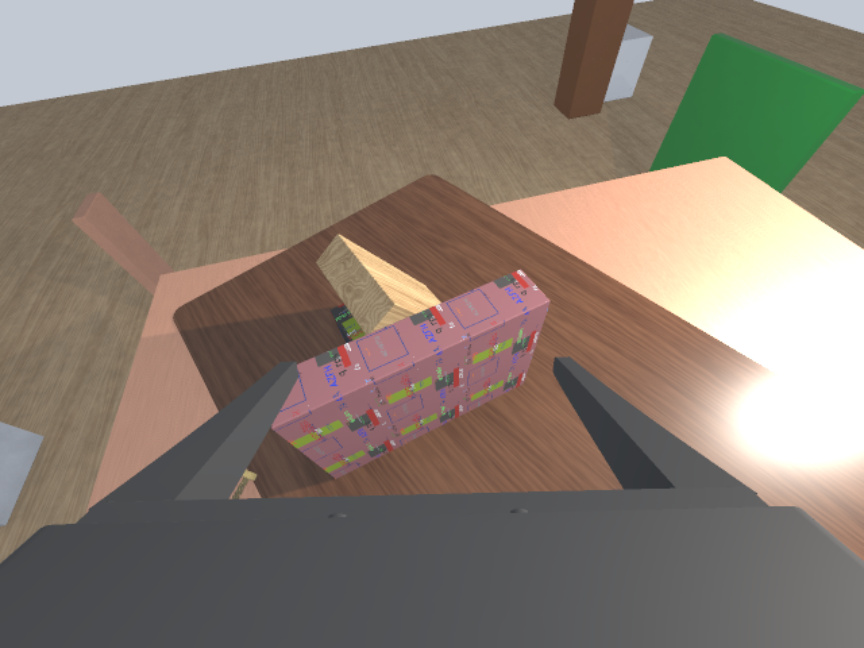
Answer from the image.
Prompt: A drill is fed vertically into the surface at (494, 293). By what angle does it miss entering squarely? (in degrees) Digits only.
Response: 0

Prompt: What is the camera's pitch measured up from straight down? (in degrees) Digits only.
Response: 36

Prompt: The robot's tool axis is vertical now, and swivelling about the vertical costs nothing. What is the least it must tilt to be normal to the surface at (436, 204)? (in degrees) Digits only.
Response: 0

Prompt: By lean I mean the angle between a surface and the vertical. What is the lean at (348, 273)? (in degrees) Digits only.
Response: 56

